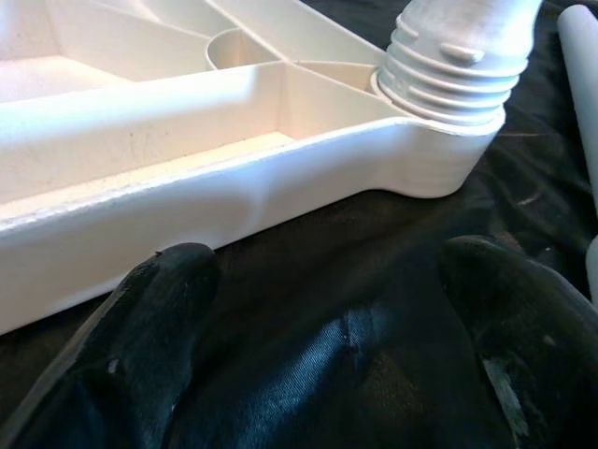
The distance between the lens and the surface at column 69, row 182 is 15 centimetres.
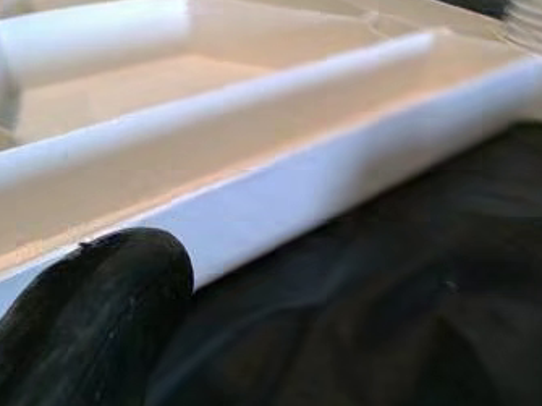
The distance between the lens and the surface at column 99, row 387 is 7 centimetres.
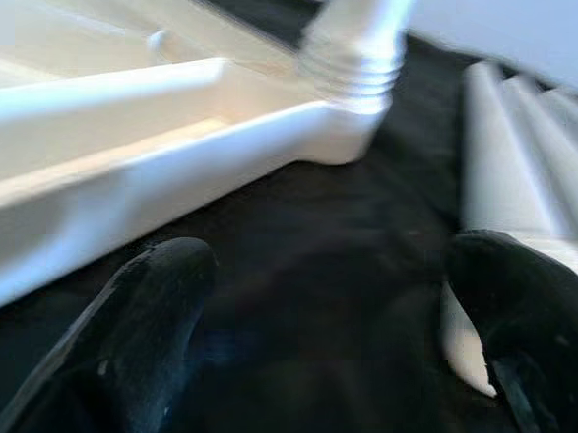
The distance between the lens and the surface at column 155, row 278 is 8 centimetres.
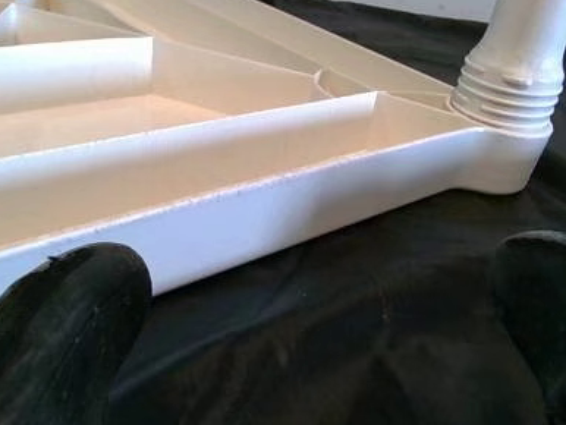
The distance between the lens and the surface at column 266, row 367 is 15 centimetres.
